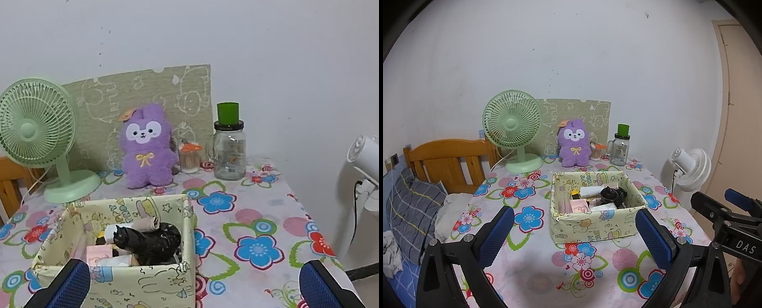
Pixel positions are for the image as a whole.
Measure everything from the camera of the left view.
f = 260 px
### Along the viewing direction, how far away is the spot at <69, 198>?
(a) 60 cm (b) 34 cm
(a)

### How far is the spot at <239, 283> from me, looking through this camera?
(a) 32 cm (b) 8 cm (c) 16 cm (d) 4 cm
(a)

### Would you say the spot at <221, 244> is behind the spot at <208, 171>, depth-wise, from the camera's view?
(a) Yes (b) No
(b)

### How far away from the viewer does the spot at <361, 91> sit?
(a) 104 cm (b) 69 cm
(b)

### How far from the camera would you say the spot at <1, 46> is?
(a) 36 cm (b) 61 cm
(b)

